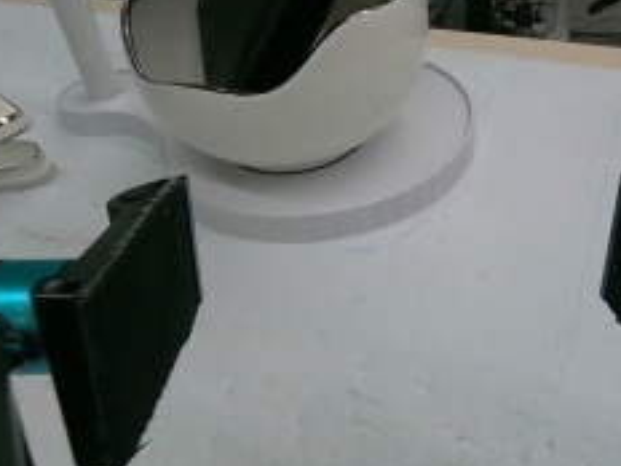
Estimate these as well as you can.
Input: Could you check which is nearer to the camera, the bench at pixel [592, 124] or the spot at [360, 228]?
Output: the spot at [360, 228]
Input: Can you tell how far the spot at [266, 60] is from the camera? Round it.
Output: 0.22 m
Input: The bench at pixel [592, 124] from the spot at [180, 68], distance? Round it.
Output: 0.21 m
Input: How distant is the spot at [550, 202] from the spot at [483, 357]? Round it.
Output: 0.10 m
